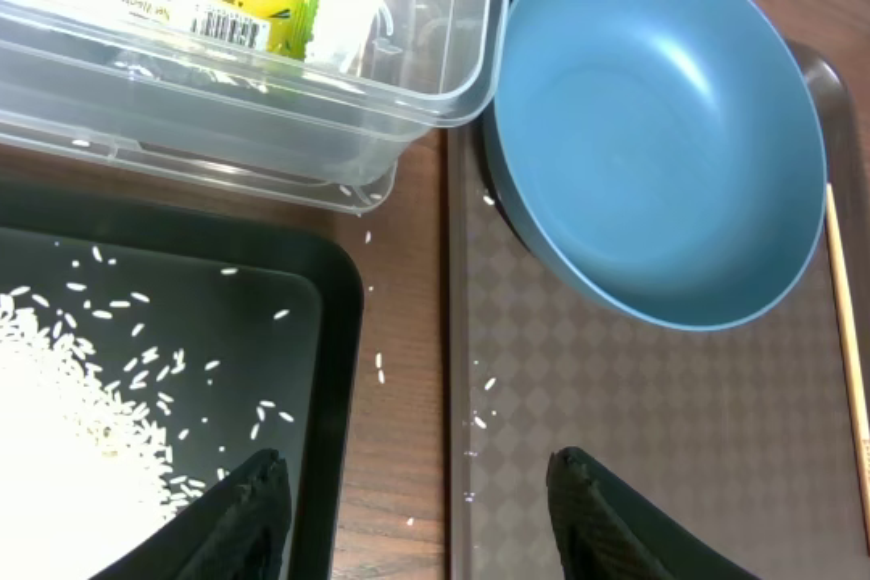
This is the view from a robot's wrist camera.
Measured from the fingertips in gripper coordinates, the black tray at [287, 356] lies 0.055m to the left, 0.055m down and 0.123m forward.
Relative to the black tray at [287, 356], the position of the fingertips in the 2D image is lower.
